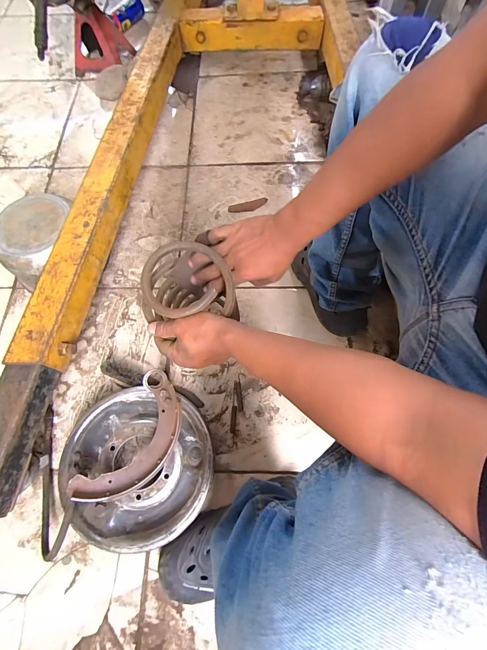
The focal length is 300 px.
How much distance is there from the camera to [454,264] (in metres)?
0.337

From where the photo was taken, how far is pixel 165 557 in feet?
1.624

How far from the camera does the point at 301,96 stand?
0.949 m

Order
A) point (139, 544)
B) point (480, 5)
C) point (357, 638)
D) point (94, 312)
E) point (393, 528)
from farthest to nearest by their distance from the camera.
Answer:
point (480, 5) > point (94, 312) > point (139, 544) > point (393, 528) > point (357, 638)

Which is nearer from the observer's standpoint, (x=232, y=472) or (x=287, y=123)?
(x=232, y=472)

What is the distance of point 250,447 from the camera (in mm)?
600

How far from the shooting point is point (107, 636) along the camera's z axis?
49.9 centimetres

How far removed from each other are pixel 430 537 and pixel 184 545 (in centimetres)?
45.6

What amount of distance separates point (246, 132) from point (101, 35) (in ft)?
1.782

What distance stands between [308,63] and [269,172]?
51.8 centimetres

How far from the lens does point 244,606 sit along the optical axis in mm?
175

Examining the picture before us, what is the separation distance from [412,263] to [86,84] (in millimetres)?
1222

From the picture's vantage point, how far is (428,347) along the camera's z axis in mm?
329

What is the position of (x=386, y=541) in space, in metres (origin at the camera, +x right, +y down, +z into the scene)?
(0.078, 0.119, 0.166)

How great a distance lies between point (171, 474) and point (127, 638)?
0.833 ft

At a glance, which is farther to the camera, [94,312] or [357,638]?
[94,312]

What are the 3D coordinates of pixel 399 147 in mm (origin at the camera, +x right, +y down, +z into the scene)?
(144, -164, 278)

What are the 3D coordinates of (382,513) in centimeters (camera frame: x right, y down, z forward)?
(8.6, 11.6, 18.6)

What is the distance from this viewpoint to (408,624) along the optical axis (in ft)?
0.446

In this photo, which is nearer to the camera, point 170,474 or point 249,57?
point 170,474

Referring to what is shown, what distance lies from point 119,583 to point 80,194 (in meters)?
0.734

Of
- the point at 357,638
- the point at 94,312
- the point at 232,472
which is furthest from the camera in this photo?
the point at 94,312

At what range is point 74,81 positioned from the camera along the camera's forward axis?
1.015 meters
